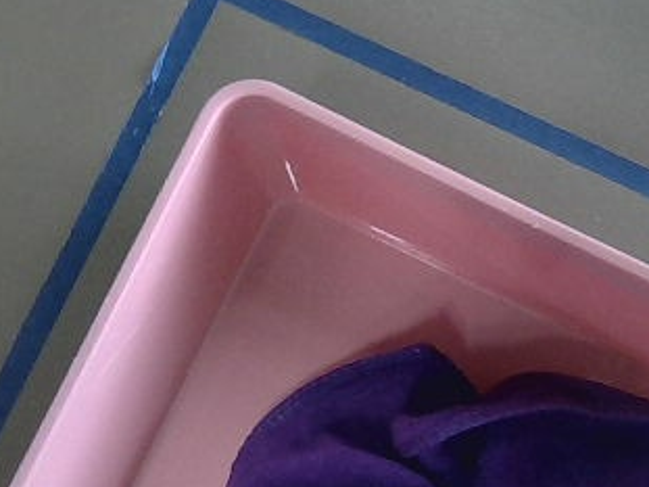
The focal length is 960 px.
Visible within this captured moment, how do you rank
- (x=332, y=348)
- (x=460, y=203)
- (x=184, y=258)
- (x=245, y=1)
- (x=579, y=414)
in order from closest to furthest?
1. (x=460, y=203)
2. (x=184, y=258)
3. (x=579, y=414)
4. (x=332, y=348)
5. (x=245, y=1)

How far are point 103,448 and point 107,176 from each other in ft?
0.366

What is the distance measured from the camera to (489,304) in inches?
13.95

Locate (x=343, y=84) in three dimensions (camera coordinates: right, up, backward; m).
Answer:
(0.007, 0.060, -0.371)

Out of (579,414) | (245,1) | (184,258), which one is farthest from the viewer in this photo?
(245,1)

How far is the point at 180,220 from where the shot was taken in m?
0.275

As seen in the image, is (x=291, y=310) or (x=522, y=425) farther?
(x=291, y=310)

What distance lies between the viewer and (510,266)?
1.035 feet

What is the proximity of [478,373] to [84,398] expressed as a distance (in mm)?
149

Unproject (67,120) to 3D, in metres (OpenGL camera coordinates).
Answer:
(-0.095, 0.046, -0.374)

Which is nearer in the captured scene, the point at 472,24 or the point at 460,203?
the point at 460,203

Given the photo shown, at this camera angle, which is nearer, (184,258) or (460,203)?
(460,203)

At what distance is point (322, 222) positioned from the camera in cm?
36.1

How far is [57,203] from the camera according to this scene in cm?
37.0

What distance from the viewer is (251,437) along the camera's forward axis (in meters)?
0.345

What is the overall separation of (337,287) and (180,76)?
0.100 metres

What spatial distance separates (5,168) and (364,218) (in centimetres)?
13.5

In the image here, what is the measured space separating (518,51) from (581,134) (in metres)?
0.040

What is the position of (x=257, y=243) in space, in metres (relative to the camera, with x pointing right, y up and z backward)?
(-0.024, 0.000, -0.361)

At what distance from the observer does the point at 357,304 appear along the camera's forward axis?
0.357 meters

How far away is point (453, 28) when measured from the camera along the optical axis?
37.2cm

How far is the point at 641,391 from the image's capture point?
346 mm

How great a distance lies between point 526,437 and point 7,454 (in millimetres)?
186
